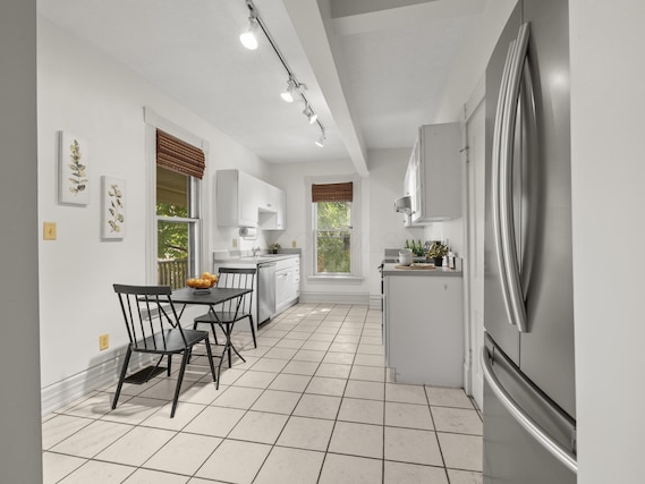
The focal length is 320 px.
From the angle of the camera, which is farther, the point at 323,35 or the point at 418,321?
the point at 418,321

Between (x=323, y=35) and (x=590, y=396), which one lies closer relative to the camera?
(x=590, y=396)

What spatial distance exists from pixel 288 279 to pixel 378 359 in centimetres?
257

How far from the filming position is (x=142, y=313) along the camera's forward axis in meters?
3.00

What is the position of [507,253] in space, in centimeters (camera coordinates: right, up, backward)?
(43, -3, -73)

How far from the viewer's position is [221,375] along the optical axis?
277 centimetres

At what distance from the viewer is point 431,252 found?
3.12 meters

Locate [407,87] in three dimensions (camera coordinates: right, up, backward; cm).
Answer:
(88, 159, -326)

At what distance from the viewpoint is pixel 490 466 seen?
1027mm

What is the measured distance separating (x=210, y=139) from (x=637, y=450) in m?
4.52

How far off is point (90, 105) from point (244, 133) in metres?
2.21

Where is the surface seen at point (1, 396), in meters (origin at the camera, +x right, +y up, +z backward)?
(-0.41, -0.20, -0.41)

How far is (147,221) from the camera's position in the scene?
10.2 feet

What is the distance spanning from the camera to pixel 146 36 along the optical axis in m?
2.41

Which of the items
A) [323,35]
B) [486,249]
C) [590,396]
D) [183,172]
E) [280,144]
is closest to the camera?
[590,396]

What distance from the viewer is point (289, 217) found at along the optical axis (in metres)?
6.18

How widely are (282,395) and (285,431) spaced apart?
1.54 ft

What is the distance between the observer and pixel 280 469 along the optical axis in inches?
63.7

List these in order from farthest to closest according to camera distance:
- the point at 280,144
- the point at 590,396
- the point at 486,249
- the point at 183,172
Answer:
the point at 280,144, the point at 183,172, the point at 486,249, the point at 590,396

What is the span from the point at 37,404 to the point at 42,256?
87.8 inches

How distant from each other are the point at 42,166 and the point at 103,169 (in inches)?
20.2

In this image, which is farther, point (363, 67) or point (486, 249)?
point (363, 67)

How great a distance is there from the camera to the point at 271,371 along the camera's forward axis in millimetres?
2862
